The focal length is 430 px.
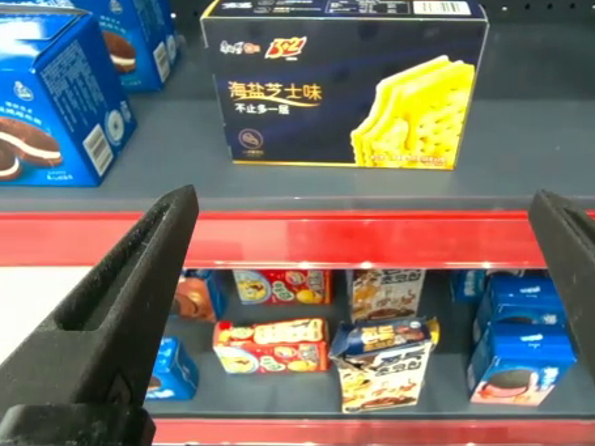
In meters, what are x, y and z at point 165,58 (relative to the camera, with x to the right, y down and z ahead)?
(-0.124, -0.155, 0.416)

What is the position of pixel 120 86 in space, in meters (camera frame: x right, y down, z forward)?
(-0.134, -0.104, 0.339)

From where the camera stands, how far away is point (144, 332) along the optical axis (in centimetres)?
9.5

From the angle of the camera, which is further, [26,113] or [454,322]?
[454,322]

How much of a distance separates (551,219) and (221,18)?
0.213 metres

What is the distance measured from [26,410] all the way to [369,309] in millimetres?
582

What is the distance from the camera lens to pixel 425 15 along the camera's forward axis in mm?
237

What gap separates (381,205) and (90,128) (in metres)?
0.207

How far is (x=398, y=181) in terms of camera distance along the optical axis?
30.9 cm

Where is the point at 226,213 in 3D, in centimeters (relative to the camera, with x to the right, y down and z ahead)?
(-4.8, -0.6, 30.2)

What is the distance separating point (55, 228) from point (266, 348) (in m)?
0.357

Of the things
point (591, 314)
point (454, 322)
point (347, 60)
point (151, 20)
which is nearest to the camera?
point (591, 314)

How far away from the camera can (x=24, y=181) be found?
1.073 feet

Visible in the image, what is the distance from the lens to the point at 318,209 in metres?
0.305

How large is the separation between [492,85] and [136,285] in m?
0.389

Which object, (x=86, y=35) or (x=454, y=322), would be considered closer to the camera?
(x=86, y=35)

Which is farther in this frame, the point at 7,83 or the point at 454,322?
the point at 454,322

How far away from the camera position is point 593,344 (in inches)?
3.61

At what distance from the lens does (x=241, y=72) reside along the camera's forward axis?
27.6 cm

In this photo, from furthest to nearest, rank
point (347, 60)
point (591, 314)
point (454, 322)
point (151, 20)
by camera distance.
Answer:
point (454, 322)
point (151, 20)
point (347, 60)
point (591, 314)

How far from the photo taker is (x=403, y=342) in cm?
50.0

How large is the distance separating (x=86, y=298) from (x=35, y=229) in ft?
0.871

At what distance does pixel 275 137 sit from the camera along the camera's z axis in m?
0.313
